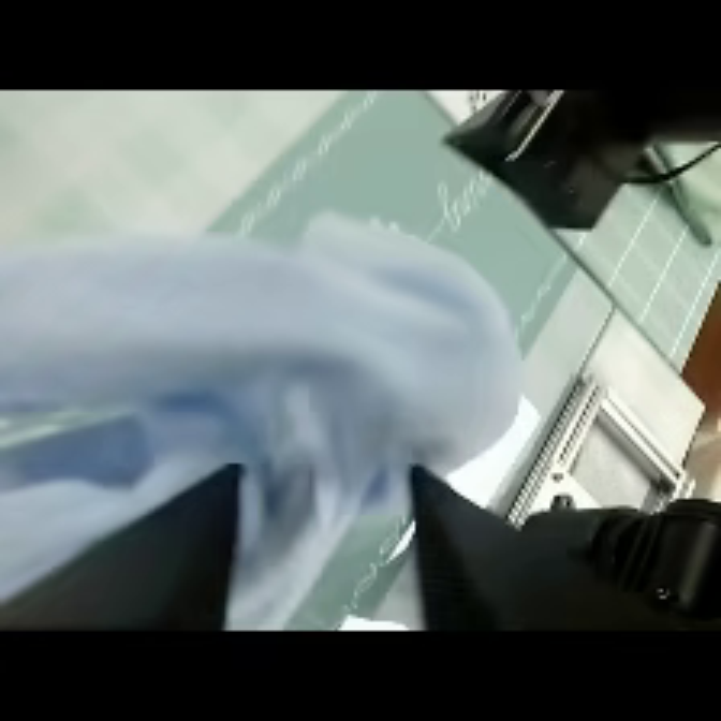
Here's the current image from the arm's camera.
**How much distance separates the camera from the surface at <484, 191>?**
661 mm

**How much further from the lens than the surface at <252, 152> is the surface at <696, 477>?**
170 mm

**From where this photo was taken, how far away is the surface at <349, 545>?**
514 mm

